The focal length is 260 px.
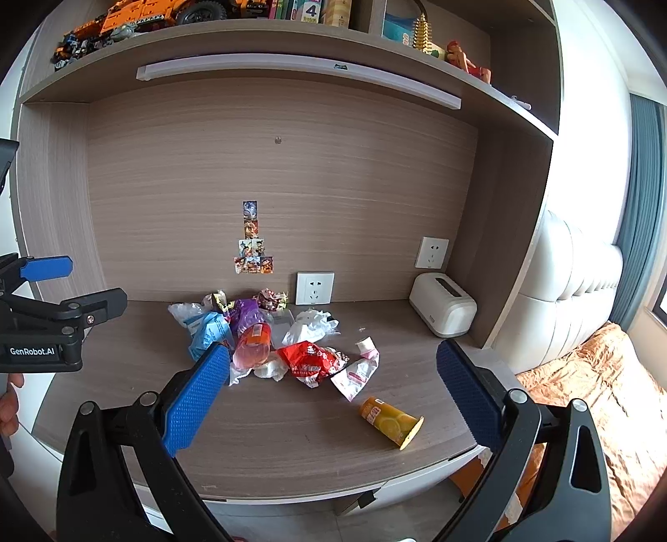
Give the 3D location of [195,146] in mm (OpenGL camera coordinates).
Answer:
(-262, 245, -394)

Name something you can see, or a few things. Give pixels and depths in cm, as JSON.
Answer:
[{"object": "tabletop", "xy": [292, 450], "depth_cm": 29.1}]

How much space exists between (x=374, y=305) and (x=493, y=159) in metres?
0.473

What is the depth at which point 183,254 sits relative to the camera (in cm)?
49.2

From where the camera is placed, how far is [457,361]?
90 millimetres

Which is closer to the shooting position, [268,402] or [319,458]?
[319,458]

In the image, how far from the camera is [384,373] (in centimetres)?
44.9

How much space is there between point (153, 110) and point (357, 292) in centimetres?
63.1

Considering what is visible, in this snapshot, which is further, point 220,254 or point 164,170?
point 220,254

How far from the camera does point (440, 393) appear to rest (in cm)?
41.0

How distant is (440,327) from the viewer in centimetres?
54.1

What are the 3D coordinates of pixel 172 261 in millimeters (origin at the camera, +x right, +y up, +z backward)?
(-357, 29, -493)

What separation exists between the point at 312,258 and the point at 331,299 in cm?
12.4

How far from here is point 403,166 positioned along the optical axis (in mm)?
509

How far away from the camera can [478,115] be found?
14.74 inches

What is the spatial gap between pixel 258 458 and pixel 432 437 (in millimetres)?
264

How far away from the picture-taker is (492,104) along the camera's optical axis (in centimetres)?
28.1

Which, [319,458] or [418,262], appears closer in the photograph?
[319,458]
